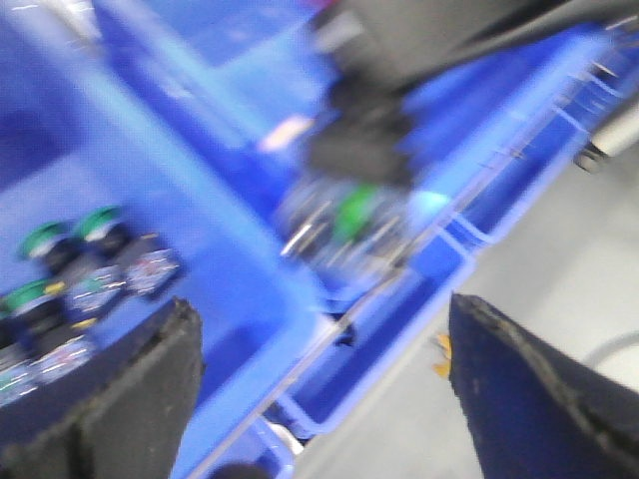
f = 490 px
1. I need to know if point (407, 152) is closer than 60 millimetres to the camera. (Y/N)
N
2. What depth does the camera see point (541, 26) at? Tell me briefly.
Close to 127 millimetres.
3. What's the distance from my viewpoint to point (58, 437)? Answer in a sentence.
The depth is 61 millimetres.
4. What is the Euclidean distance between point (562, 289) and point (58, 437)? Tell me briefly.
About 1497 millimetres, straight-line.
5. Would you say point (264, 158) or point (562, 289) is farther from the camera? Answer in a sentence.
Point (562, 289) lies farther out.
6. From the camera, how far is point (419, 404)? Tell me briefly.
Roughly 1066 millimetres.
